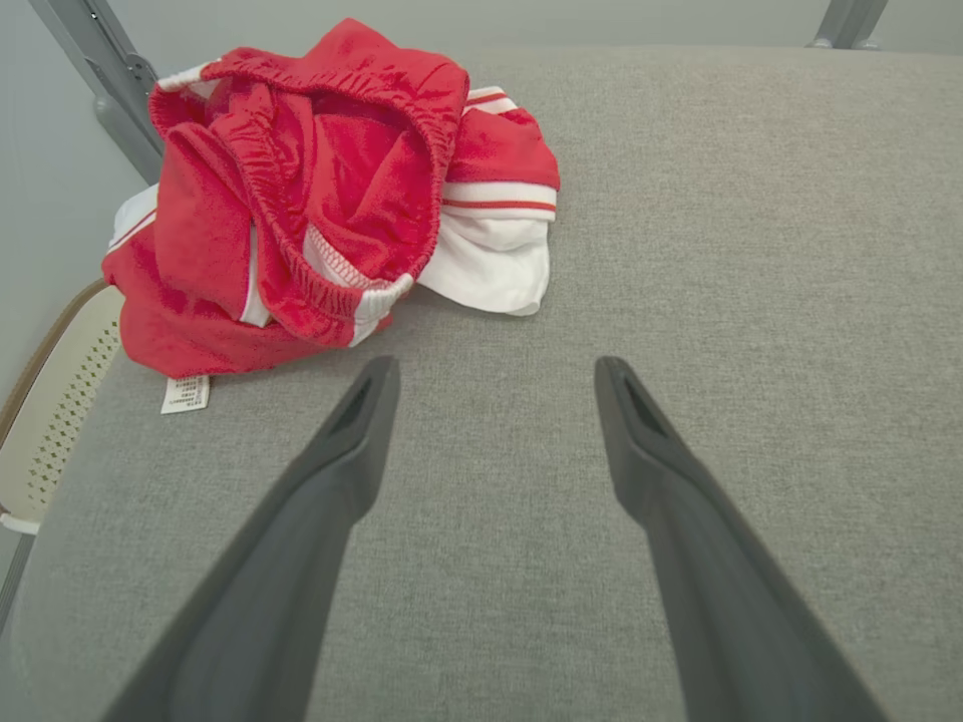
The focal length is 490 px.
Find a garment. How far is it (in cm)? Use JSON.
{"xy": [312, 201], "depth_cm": 19.4}
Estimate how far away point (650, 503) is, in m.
0.08
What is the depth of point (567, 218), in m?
0.28
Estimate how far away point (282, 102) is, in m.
0.23
